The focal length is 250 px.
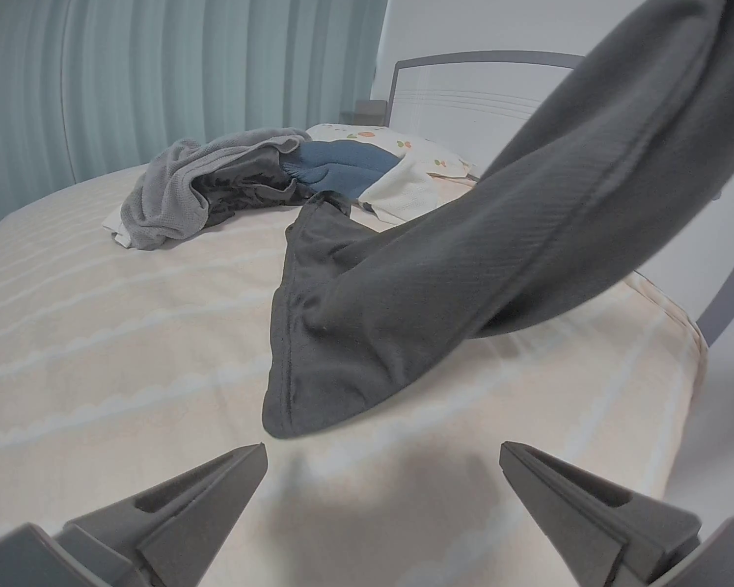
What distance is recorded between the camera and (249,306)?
0.208 m

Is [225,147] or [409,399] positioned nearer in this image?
[409,399]

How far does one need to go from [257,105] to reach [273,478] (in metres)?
1.596

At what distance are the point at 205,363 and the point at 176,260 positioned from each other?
0.168 meters

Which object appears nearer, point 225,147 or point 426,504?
point 426,504

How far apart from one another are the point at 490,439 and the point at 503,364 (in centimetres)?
7.1

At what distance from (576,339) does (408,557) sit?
0.863 ft

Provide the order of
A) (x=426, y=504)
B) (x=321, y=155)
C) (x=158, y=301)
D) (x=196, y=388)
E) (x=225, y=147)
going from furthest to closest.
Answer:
(x=321, y=155) > (x=225, y=147) > (x=158, y=301) > (x=196, y=388) > (x=426, y=504)

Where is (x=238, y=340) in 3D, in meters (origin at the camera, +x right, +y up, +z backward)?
(-0.096, -0.034, -0.178)

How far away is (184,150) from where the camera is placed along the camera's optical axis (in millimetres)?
298

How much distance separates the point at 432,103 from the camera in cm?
86.9

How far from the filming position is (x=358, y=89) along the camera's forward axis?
1.343 m

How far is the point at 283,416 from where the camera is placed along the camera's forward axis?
0.132 meters

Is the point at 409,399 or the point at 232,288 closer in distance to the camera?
the point at 409,399

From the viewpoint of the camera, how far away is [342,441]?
128 millimetres

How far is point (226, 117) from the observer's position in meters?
1.103

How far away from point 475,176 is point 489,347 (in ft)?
2.523

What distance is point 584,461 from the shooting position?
0.116 meters

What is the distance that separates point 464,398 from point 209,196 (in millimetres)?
370

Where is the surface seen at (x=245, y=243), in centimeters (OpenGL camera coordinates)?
(-14.8, 6.3, -29.6)

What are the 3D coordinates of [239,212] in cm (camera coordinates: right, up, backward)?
(-19.9, 13.0, -37.5)

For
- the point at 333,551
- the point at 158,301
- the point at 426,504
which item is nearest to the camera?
the point at 333,551

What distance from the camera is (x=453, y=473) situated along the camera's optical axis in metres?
0.116
